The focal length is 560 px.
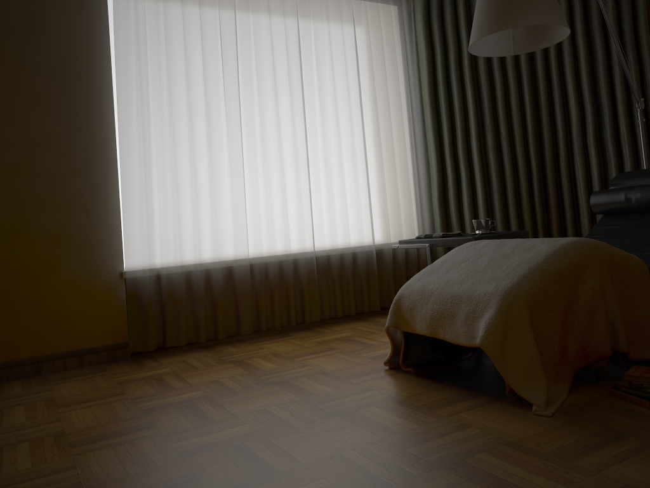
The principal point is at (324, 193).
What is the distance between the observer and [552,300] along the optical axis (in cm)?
194

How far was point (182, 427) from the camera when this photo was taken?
188cm

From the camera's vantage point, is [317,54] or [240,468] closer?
[240,468]

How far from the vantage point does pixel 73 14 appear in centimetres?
309

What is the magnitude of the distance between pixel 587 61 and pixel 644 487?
317 centimetres

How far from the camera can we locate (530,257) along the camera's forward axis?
2.04m

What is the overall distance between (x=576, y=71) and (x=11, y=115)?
3538 mm

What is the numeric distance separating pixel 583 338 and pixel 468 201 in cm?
200

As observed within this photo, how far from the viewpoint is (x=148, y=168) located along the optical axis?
10.3 ft

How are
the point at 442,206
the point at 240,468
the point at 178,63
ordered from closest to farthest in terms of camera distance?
the point at 240,468, the point at 178,63, the point at 442,206

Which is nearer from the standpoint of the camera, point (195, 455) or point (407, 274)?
point (195, 455)

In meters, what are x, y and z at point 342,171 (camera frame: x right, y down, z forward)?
(0.12, -0.15, 3.72)

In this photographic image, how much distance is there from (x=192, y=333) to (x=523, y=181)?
2398 millimetres

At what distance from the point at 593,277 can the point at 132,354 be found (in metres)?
2.44

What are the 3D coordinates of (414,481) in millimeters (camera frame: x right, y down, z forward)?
(218, 699, 1359)

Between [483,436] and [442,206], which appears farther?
[442,206]

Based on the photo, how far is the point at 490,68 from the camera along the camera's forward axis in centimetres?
402

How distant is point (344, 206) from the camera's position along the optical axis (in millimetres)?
3712

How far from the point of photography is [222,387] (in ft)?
7.69

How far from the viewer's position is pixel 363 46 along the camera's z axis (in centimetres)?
394

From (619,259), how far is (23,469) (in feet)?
7.04

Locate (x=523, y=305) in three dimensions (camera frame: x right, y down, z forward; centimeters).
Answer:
(66, 37, 187)

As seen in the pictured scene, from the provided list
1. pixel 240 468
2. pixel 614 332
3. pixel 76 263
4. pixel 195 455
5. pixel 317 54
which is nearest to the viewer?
pixel 240 468
